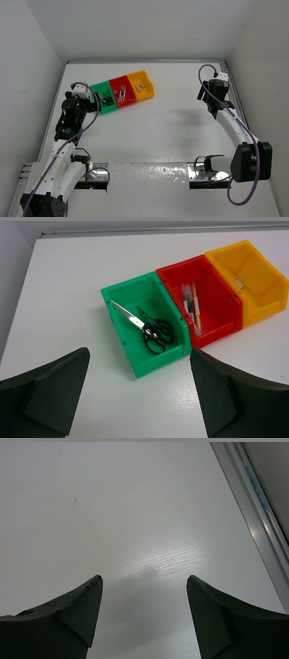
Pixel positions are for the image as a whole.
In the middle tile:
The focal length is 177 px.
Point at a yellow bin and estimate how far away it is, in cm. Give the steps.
Location: (257, 275)
Endpoints: (234, 244), (271, 314)
Size in pixels = √((271 − 234)² + (314 − 244)²) = 79 px
Physical size ≈ 17.2 cm
Depth = focal length × physical size ÷ size in pixels = 177 × 17.2 ÷ 79 = 38.5 cm
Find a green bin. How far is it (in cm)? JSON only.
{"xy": [162, 359], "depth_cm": 31.7}
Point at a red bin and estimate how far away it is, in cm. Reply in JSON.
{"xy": [219, 307], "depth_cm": 37.4}
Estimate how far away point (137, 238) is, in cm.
50.2
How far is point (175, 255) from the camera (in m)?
0.476
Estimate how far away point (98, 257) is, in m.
0.472
